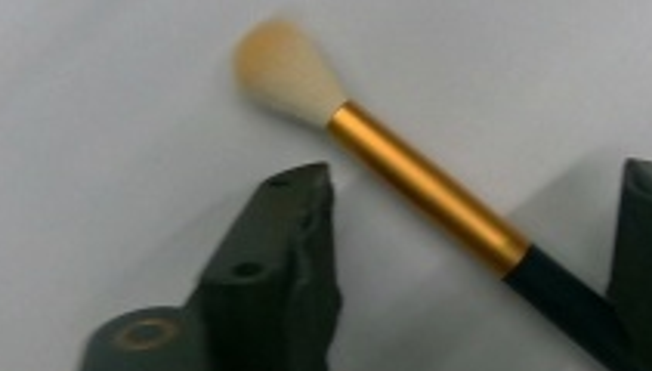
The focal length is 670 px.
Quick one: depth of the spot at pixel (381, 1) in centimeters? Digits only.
11.0
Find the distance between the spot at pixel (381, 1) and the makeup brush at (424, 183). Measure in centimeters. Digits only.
3.0
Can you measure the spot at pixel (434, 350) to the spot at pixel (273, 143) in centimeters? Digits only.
4.1
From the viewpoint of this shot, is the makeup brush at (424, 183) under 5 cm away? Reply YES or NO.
NO
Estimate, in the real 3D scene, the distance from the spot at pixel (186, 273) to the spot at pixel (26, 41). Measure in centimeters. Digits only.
4.4
